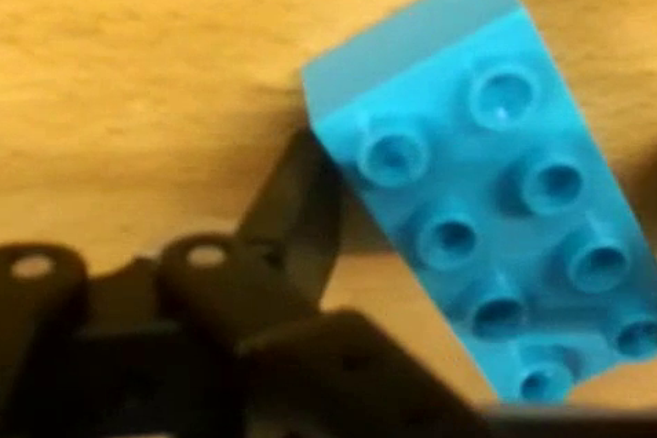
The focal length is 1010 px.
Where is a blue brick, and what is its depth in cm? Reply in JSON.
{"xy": [446, 121], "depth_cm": 14.6}
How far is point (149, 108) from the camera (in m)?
0.162
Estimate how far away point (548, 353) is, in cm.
16.6
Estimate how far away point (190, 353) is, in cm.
11.4
